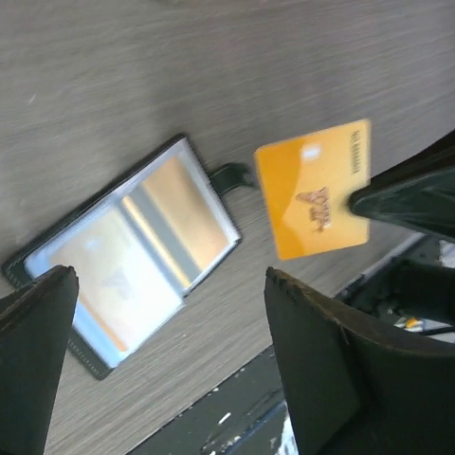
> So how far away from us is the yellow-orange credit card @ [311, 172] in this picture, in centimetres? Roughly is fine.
19
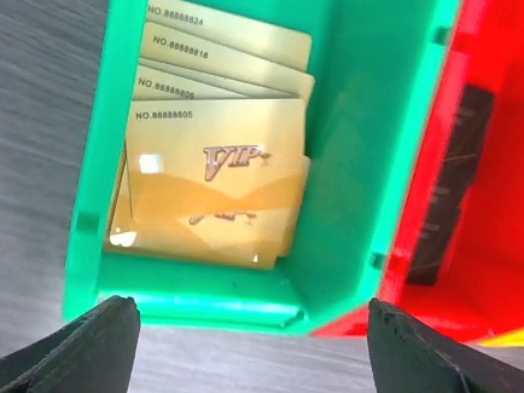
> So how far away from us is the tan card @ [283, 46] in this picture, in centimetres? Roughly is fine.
23
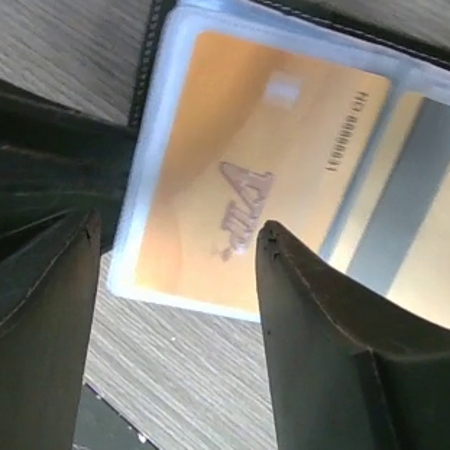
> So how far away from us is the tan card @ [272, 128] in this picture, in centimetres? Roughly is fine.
16
